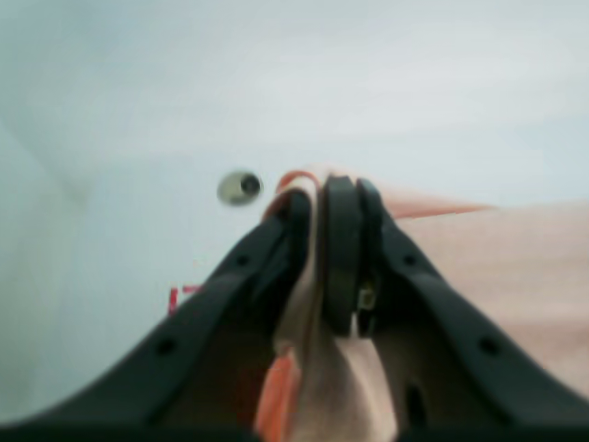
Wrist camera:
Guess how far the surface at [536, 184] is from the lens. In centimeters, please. Roughly 51.0 centimeters from the viewpoint.
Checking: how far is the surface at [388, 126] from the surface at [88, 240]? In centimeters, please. Roughly 48.8 centimeters in a straight line.
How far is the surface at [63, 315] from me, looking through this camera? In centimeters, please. About 48.9 centimeters from the camera.
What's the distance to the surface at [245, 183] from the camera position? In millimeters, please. Around 582 millimeters.
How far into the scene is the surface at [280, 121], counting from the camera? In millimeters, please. Depth: 615 millimeters.
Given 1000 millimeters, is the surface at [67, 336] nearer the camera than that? yep
